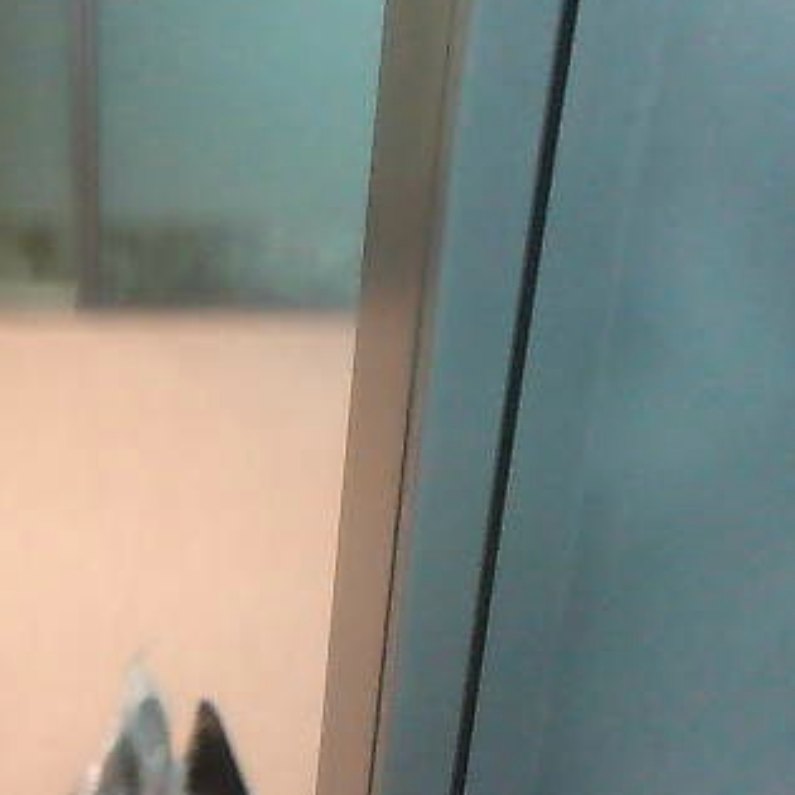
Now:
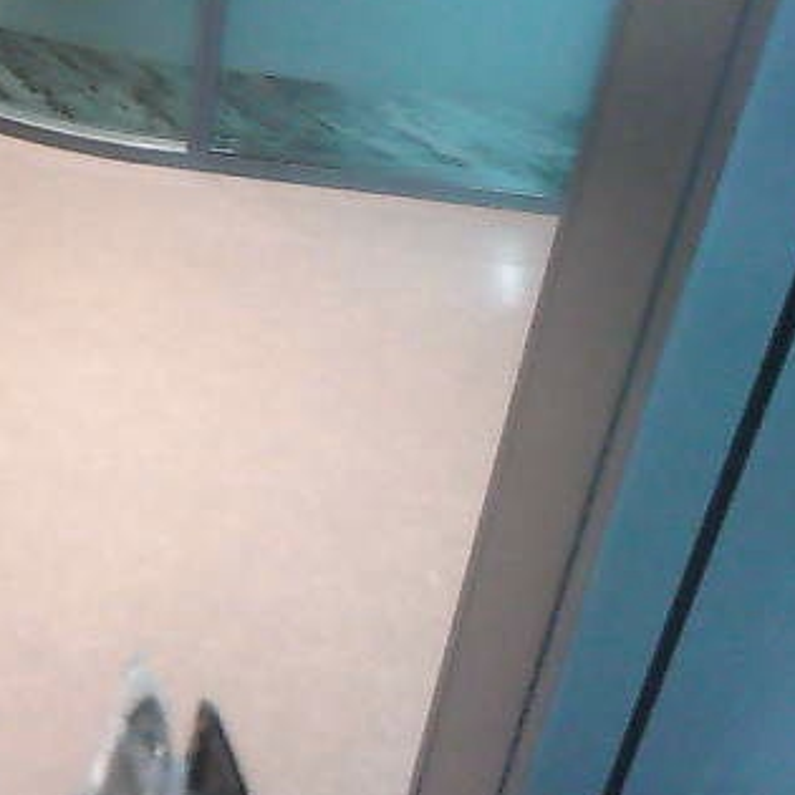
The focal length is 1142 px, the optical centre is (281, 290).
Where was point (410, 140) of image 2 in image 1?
[289, 263]
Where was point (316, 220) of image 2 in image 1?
[210, 353]
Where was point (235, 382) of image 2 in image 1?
[149, 533]
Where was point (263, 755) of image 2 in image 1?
out of view
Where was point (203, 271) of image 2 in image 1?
[106, 422]
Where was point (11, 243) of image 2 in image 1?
out of view
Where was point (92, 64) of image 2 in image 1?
out of view
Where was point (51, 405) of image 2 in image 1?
out of view
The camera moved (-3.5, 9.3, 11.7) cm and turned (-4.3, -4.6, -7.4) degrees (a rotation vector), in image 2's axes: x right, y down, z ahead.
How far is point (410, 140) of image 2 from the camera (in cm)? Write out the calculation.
In image 1: (289, 263)
Lens distortion: small
With the camera's turn undone = (289, 263) rotated by (4.3, 4.6, 7.4) degrees = (390, 184)
Parallax in y = 184 - 140 = 44 px
Pixels from centre = 184 - 290 = -106 px
Depth = (focal length * move down - pixels from centre * move ahead) / parallax = (1142 * 9.3 - (-106) * 11.7) / 44 = (10620.6 - (-1240.2)) / 44 = 11860.8 / 44 = 269.6 cm
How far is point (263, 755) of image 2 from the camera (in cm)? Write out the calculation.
In image 1: out of view, so can't triangulate
Estimated depth ~ 124.2 cm
